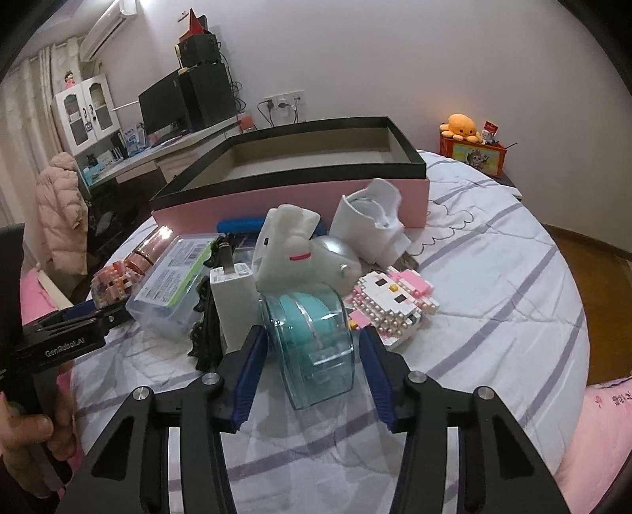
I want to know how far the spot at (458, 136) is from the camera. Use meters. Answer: Approximately 0.869 meters.
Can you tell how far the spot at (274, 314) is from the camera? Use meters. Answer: Approximately 0.100 meters.
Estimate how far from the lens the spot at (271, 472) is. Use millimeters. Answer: Approximately 81 millimeters.
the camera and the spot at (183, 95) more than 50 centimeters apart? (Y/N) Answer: Y.
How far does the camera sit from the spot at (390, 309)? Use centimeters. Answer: Approximately 11.9 centimeters.
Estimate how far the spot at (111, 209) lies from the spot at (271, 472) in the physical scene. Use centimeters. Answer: Approximately 210.8 centimeters.
